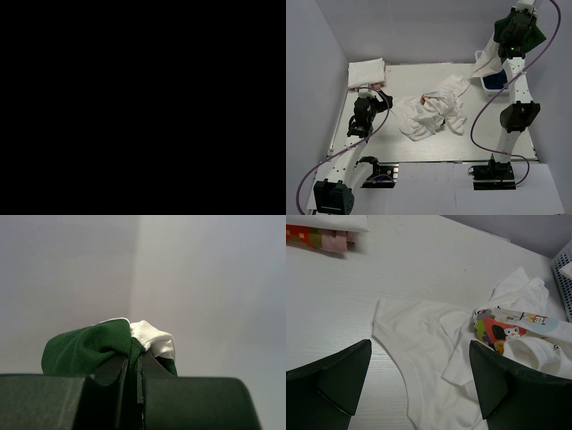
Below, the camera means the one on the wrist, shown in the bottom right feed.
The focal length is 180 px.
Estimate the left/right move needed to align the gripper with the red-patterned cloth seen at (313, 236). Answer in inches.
About 7.5 in to the left.

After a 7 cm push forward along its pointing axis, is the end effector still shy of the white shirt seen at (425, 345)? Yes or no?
yes

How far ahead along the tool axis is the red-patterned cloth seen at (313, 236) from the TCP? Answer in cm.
Estimated 22.3 cm.

